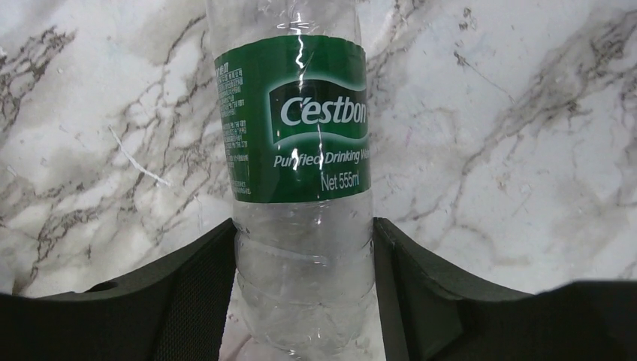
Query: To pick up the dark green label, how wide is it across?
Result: Around 5.5 cm.
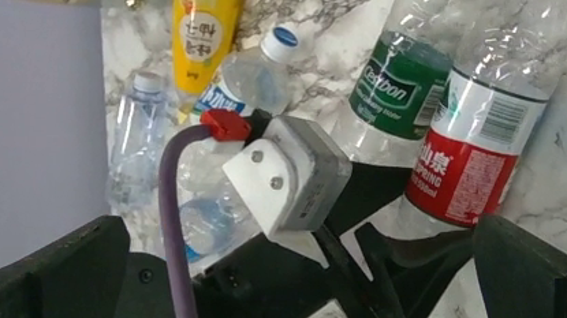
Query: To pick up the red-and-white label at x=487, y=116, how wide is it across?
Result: Around 5.7 cm.
